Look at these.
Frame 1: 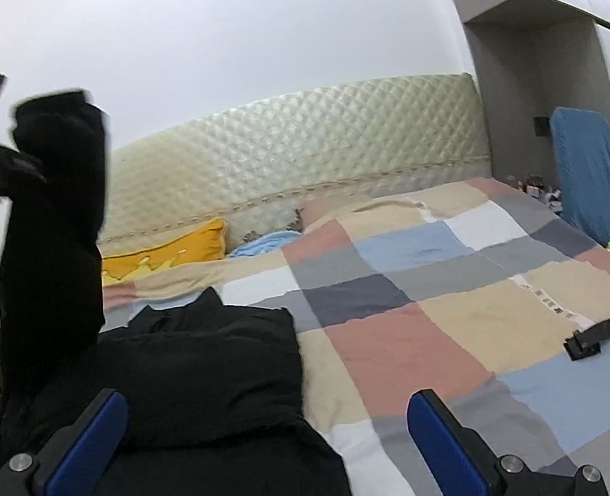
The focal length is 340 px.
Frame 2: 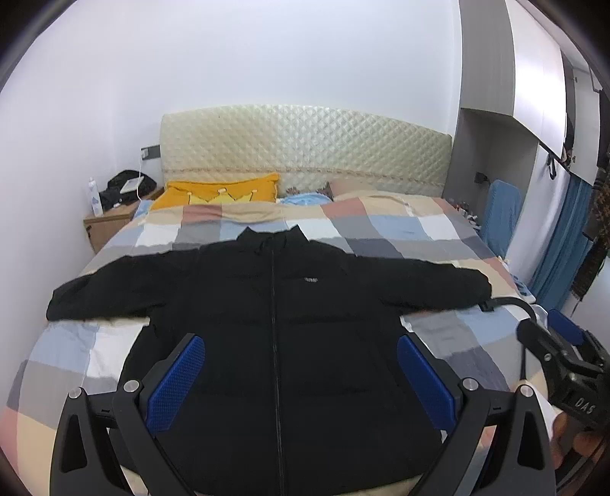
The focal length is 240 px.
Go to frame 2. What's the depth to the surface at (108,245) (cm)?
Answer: roughly 73.7 centimeters
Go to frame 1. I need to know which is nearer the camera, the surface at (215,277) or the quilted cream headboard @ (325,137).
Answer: the surface at (215,277)
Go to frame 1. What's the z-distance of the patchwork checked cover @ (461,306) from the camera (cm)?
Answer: roughly 56.0 centimeters
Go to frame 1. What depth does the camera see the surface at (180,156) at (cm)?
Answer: roughly 116.2 centimeters
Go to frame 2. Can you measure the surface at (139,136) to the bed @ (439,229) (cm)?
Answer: roughly 183.1 centimeters
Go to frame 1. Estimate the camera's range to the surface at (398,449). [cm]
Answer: roughly 30.7 centimeters
